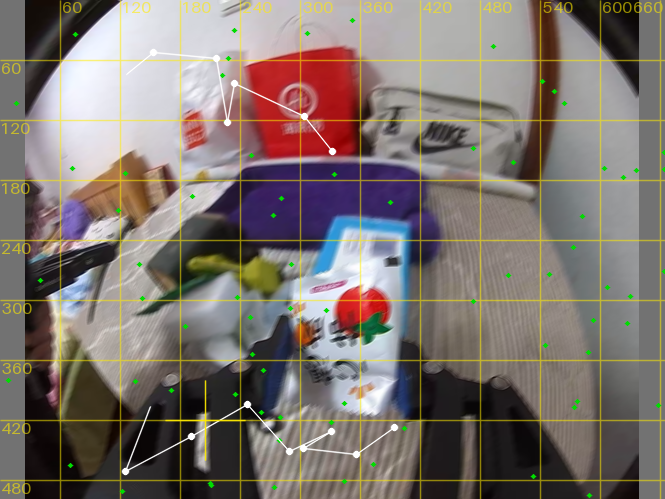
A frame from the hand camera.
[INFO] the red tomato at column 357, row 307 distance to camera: 8.9 cm
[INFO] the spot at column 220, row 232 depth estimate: 29.1 cm
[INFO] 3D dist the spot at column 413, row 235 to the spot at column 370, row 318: 20.6 cm
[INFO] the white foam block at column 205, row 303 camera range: 18.0 cm
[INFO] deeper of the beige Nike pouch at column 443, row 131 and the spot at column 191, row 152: The spot at column 191, row 152
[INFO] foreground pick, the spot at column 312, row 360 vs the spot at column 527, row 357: The spot at column 312, row 360
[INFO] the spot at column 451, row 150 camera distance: 39.1 cm
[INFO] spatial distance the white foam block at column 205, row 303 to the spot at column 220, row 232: 14.1 cm
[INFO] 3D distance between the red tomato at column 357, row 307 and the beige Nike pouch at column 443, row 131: 44.7 cm
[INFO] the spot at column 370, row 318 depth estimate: 8.6 cm
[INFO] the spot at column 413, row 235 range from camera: 26.9 cm
